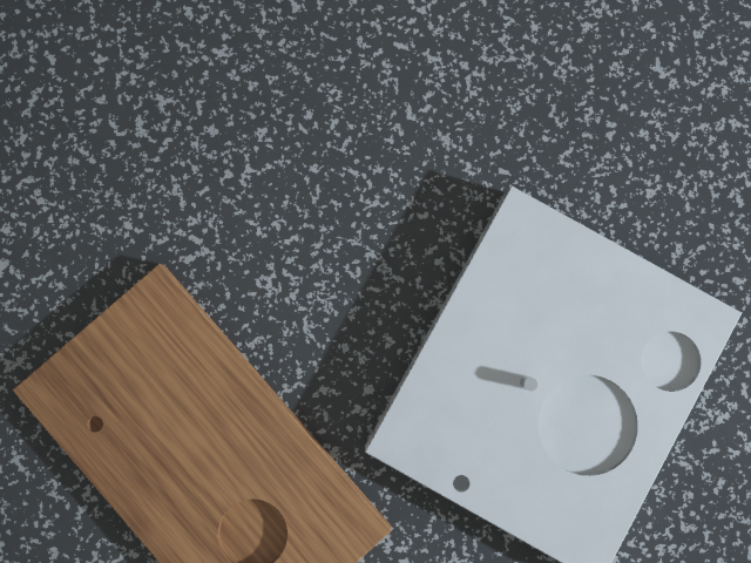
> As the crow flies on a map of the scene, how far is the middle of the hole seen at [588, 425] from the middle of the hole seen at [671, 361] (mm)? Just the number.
55
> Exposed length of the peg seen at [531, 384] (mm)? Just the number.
10
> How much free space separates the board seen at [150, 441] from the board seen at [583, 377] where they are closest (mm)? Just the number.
17
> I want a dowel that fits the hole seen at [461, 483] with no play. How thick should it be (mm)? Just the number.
9
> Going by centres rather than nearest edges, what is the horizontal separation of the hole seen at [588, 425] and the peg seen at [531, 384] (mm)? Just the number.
39
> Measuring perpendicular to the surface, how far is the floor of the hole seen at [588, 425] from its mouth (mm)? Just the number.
3
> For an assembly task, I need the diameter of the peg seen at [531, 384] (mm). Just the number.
7
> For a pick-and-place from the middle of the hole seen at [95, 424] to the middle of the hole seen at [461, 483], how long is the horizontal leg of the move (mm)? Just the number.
194
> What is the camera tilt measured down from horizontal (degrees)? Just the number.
86
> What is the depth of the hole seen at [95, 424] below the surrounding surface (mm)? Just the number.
4
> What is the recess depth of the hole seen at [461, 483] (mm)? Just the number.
6
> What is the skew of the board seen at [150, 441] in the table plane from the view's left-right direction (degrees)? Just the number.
49
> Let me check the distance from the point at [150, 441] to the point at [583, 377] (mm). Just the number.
230
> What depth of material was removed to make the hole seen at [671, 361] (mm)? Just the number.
4
